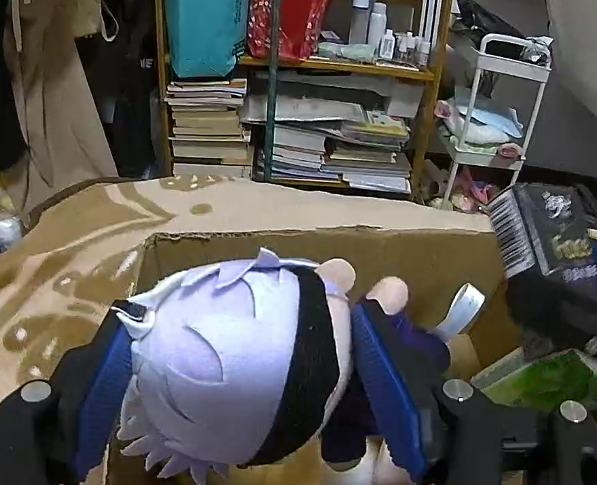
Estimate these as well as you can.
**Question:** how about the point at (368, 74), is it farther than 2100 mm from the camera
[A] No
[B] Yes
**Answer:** [A]

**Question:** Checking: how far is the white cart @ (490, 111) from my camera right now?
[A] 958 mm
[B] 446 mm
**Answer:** [A]

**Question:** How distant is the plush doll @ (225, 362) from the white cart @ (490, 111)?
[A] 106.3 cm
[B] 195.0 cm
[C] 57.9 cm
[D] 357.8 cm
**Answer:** [A]

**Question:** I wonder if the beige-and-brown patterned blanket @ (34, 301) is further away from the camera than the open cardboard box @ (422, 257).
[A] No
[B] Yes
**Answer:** [B]

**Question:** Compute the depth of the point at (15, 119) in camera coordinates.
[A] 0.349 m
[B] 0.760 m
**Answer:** [B]

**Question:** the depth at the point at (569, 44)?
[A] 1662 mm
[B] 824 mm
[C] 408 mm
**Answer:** [B]

